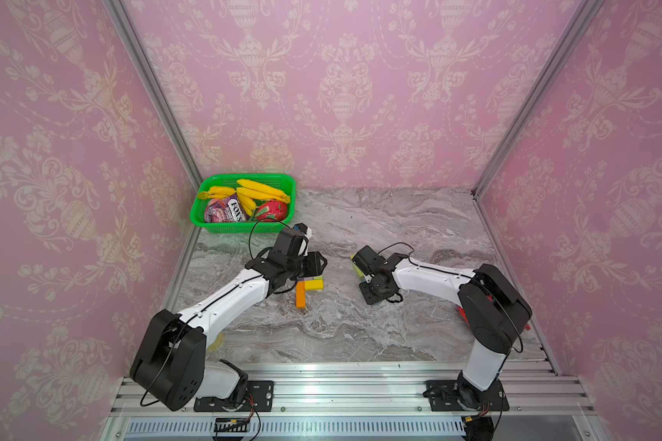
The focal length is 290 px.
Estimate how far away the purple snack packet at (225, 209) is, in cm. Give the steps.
Actual size: about 13.9 cm
Opposite edges: (206, 212), (244, 206)
Size in the image = sqrt((244 - 206)^2 + (212 - 206)^2) = 38 px
Distance = focal length * actual size / size in the image = 290 * 13.9 / 38 = 106.1 cm
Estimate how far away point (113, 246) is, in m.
0.749
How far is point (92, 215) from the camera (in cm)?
67.9
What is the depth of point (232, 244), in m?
1.069
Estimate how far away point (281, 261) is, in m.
0.662
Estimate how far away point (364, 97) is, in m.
0.935
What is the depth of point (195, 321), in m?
0.456
